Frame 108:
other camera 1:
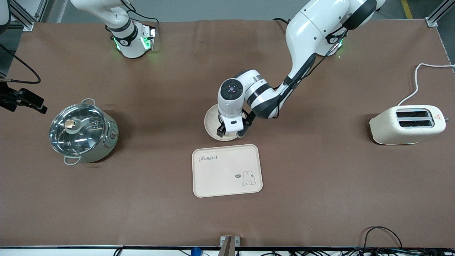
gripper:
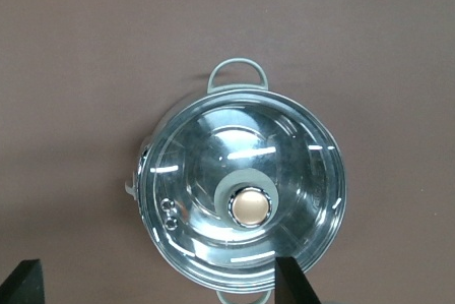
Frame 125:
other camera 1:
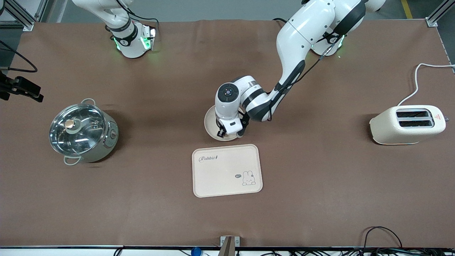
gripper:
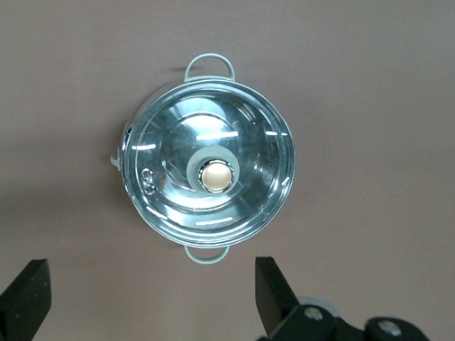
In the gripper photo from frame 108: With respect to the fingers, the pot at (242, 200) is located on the right.
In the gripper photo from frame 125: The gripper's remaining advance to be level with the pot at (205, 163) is twenty-eight centimetres.
